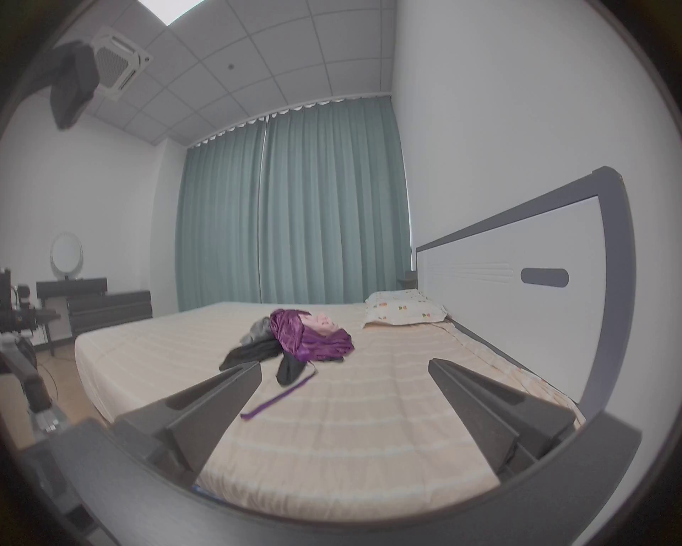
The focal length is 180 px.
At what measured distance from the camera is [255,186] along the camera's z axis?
203.2cm

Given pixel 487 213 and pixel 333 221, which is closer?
pixel 487 213

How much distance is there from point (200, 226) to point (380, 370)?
2.857 meters

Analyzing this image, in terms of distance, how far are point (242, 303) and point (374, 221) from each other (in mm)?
1583

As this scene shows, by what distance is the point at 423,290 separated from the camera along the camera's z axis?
1.283 metres

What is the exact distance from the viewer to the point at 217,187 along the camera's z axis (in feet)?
6.963

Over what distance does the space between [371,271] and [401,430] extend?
5.485 ft

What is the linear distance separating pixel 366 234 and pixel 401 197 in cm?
54.4

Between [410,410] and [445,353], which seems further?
[445,353]

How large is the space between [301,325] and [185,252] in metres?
2.719

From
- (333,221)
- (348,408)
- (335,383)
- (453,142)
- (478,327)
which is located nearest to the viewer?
(348,408)

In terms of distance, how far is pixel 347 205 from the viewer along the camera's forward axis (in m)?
1.887

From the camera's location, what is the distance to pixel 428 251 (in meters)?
1.191

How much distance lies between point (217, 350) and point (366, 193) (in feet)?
6.097

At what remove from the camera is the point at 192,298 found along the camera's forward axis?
2.251 m

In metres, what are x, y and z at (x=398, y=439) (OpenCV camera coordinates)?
(0.103, 0.297, 0.252)

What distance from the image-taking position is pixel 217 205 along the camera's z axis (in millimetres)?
2127

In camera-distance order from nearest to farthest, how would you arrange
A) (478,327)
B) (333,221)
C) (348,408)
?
1. (348,408)
2. (478,327)
3. (333,221)

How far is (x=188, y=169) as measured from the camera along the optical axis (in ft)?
7.268

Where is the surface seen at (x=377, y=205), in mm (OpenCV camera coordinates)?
(389, -711, 1853)

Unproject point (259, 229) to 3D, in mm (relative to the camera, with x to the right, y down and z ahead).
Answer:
(-952, -521, 2037)

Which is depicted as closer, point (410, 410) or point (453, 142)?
point (410, 410)

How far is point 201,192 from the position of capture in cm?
217.2
